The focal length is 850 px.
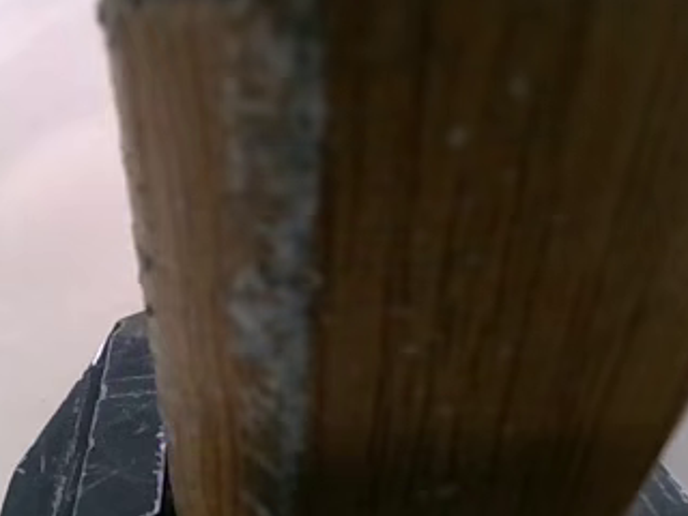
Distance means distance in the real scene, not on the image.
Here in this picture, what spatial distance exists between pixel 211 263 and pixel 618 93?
0.028 meters

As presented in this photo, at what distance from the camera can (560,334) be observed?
0.209 feet

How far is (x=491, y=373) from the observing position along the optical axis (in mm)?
65

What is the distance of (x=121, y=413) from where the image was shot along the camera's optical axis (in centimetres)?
7.3

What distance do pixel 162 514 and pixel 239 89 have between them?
3.3cm

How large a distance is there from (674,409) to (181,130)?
0.043 meters

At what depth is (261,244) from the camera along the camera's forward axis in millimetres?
58

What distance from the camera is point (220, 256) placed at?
60 millimetres

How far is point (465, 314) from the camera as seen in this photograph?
6.2 cm

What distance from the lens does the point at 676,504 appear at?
7.5 cm

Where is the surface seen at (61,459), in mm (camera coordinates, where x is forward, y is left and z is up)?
(69, 24, -17)

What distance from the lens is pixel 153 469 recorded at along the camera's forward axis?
0.217 feet

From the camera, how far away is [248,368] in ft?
0.211

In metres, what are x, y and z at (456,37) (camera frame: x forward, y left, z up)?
(0.050, -0.006, 0.012)

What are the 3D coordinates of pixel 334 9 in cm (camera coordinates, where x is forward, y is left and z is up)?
(4.8, 0.1, 1.4)
